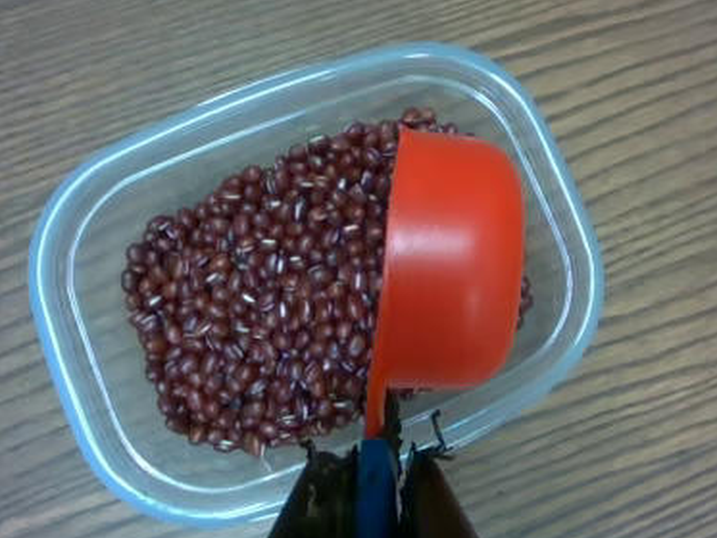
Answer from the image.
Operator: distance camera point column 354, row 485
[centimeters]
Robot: 8.0 centimeters
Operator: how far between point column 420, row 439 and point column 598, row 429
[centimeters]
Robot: 10.3 centimeters
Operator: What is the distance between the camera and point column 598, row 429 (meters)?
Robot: 0.247 meters
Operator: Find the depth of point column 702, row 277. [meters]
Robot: 0.255 meters
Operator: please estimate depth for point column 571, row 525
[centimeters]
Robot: 24.2 centimeters
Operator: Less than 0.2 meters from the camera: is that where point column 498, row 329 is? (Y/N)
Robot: Y
